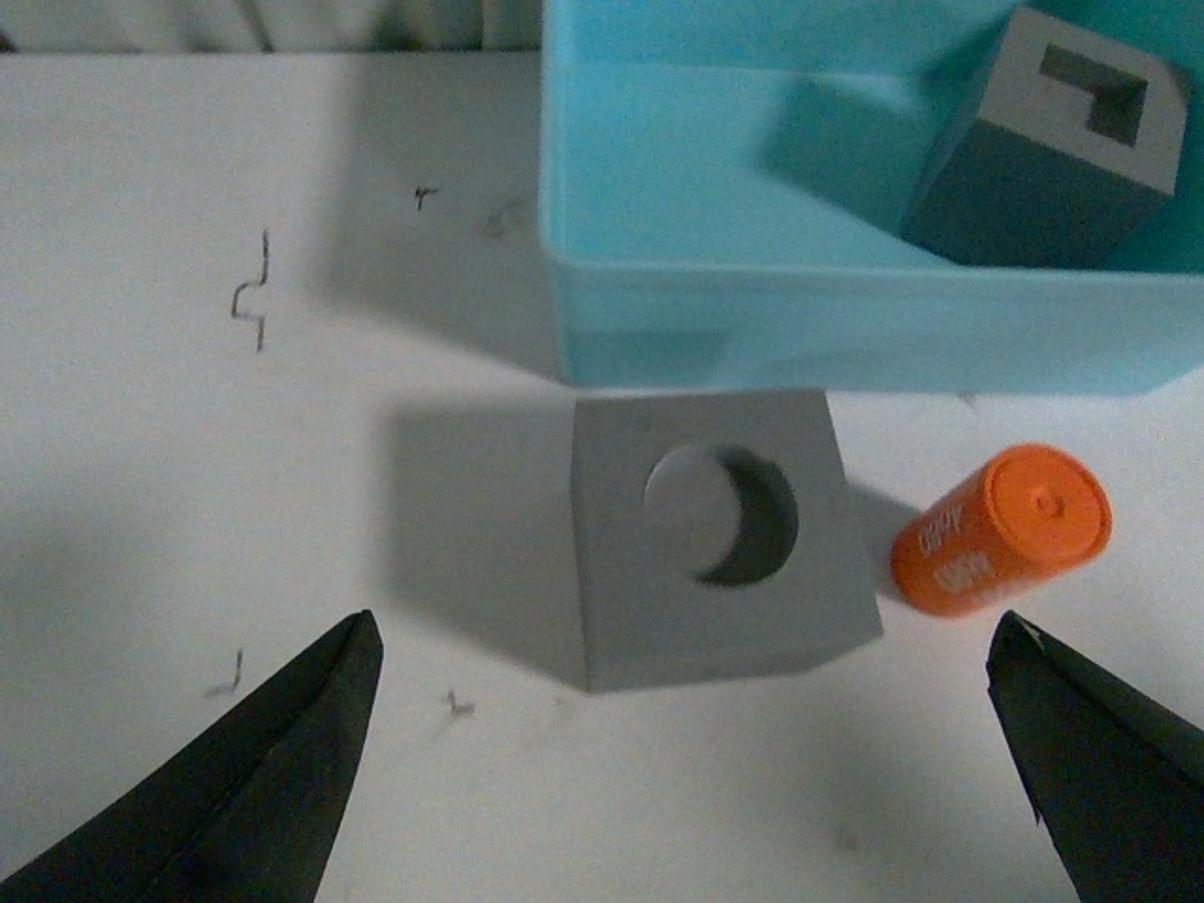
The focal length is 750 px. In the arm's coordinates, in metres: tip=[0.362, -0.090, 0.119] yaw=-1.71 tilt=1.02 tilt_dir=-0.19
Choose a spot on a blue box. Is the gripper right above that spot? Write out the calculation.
Blue box: pixel (738, 145)
Going straight down, the gripper lands at: (574, 778)
Gap right in the image ≈ 0.082 m
Gap up in the image ≈ 0.327 m
Image right, in the arm's axes = (cos(yaw), sin(yaw)) = (cos(-1.71), sin(-1.71)) = (-0.139, -0.990)
Image up, in the arm's axes = (-sin(yaw), cos(yaw)) = (0.990, -0.139)
Move = gap right × image right + gap up × image up = 0.082 × (-0.139, -0.990) + 0.327 × (0.990, -0.139) = (0.312, -0.127) m
Target = tip + move = (0.362, -0.090) + (0.312, -0.127) = (0.674, -0.217) m
Length of the move = √(0.312² + (-0.127)²) = 0.337 m
Lined up (within 0.02 m)? 0.337 ≥ 0.02, so no
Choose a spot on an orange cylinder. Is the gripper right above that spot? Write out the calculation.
Orange cylinder: pixel (1029, 518)
Going straight down, the gripper lands at: (574, 778)
Gap right in the image ≈ 0.147 m
Gap up in the image ≈ 0.075 m
Image right, in the arm's axes = (cos(yaw), sin(yaw)) = (cos(-1.71), sin(-1.71)) = (-0.139, -0.990)
Image up, in the arm's axes = (-sin(yaw), cos(yaw)) = (0.990, -0.139)
Move = gap right × image right + gap up × image up = 0.147 × (-0.139, -0.990) + 0.075 × (0.990, -0.139) = (0.054, -0.156) m
Target = tip + move = (0.362, -0.090) + (0.054, -0.156) = (0.416, -0.246) m
Length of the move = √(0.054² + (-0.156)²) = 0.165 m
Lined up (within 0.02 m)? 0.165 ≥ 0.02, so no
